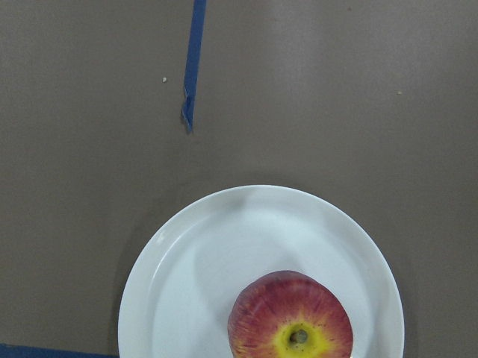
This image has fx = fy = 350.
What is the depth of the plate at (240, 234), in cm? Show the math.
Physical size: about 17.3 cm
Edge pixels: (131, 271), (390, 271)
Size in the image = 390 - 131 = 259 px
Distance = focal length * physical size / size in the image = 350 * 17.3 / 259 = 23.4 cm
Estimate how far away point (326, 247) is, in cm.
24.6
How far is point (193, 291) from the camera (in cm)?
24.3
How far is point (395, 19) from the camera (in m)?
0.275
